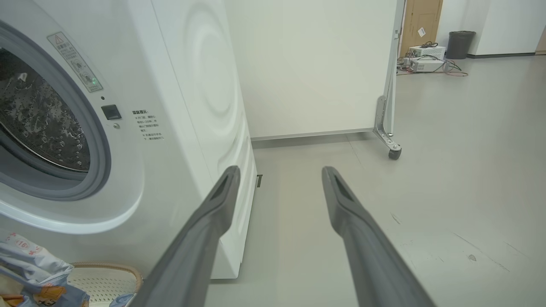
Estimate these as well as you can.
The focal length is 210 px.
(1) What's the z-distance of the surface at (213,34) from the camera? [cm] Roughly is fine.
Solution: 47 centimeters.
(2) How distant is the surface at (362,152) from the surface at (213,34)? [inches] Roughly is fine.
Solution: It comes to 34 inches.
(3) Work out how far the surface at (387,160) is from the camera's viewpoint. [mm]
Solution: 964 millimeters.
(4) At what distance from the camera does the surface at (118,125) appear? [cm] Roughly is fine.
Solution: 32 centimeters or so.
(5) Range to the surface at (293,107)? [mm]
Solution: Approximately 1017 millimeters.
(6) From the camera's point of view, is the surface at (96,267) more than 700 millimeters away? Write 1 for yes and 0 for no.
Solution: 0
